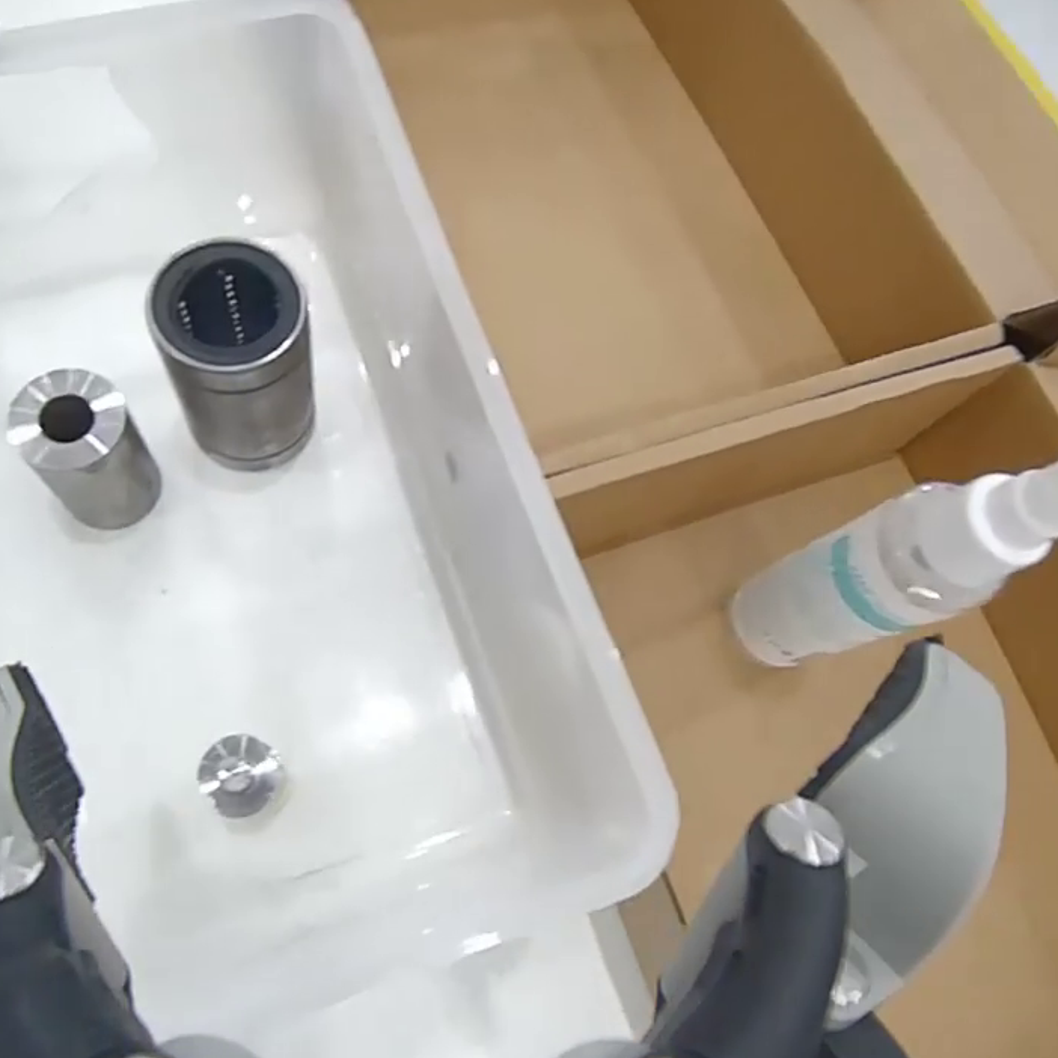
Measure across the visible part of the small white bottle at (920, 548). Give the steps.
Real size ≈ 3.6 cm
Opposite edges: (896, 499), (953, 614)
Size in the image = √((953 - 896)² + (614 - 499)²) = 128 px
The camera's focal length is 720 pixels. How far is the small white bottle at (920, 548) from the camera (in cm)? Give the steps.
Distance = focal length × real size / size in the image = 720 × 3.6 / 128 = 20.2 cm
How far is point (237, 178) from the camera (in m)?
0.279
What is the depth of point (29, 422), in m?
0.230
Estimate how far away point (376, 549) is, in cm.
28.3
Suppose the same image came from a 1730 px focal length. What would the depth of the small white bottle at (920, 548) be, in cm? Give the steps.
Distance = focal length × real size / size in the image = 1730 × 3.6 / 128 = 48.7 cm
